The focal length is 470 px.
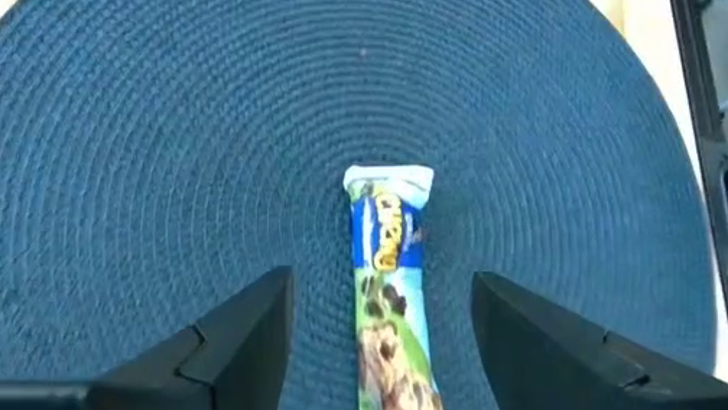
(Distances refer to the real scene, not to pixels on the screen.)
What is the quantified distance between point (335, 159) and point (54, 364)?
0.473 feet

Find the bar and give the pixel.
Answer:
(393, 326)

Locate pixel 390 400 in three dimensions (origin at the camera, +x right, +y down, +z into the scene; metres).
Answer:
(0.011, 0.078, 0.186)

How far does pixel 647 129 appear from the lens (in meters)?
0.270

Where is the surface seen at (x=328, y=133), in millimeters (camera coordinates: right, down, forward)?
(-17, -34, 225)

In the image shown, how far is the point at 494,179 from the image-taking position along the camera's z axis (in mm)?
241

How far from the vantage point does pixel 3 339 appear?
174mm

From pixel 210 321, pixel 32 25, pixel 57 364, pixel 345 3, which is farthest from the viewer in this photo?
pixel 345 3

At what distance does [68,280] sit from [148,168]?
56 millimetres

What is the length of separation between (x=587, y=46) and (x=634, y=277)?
133mm

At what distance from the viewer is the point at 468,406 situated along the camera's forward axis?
0.212 m

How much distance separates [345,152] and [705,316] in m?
0.211

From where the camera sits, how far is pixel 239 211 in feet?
0.681

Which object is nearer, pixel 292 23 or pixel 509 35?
pixel 292 23

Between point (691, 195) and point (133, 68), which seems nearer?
point (133, 68)

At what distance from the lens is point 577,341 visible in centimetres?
7.0

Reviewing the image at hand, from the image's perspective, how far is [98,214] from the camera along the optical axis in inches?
7.60

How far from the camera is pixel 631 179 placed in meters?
0.260
